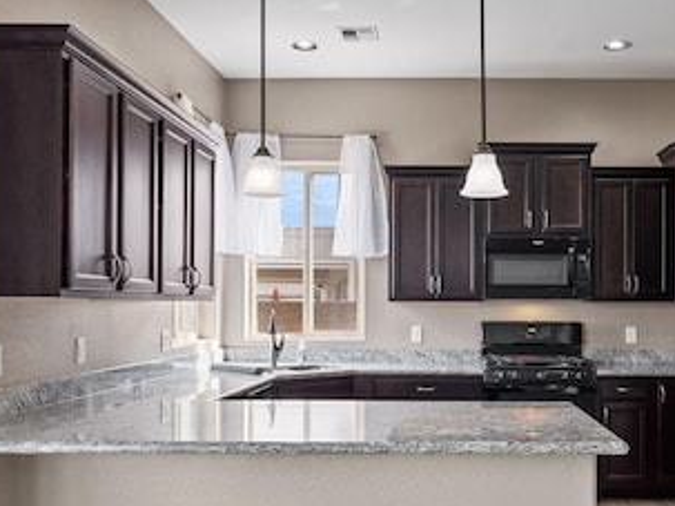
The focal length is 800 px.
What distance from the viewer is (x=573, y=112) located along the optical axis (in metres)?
5.72

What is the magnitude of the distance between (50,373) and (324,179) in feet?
9.64

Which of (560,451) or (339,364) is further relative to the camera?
(339,364)

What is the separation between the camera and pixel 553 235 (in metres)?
5.28

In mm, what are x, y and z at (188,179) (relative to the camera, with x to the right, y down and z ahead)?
(-689, -339, 3933)

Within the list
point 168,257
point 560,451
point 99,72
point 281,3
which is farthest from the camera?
point 281,3

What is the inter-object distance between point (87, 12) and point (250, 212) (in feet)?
6.77

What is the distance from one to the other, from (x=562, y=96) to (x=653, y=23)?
1197 mm

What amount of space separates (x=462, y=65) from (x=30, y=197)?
3445 mm

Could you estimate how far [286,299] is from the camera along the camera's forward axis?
5.96 metres

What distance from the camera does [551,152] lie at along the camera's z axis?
208 inches

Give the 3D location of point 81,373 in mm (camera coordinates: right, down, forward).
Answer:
(-1131, 546, 3725)

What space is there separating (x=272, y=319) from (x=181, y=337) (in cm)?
64

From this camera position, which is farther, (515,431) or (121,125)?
(121,125)

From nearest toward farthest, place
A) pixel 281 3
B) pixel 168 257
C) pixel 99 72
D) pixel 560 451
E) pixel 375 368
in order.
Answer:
pixel 560 451 < pixel 99 72 < pixel 168 257 < pixel 281 3 < pixel 375 368

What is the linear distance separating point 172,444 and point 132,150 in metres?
1.35

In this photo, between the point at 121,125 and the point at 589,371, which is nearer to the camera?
the point at 121,125

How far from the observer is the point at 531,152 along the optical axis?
5282 millimetres

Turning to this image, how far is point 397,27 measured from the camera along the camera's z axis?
481 centimetres

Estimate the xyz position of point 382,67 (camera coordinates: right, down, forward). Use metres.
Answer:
(0.32, -1.27, 5.64)

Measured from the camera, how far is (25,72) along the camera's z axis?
9.38 feet

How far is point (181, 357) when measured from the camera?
5.10 meters

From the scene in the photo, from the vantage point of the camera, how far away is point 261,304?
5997mm
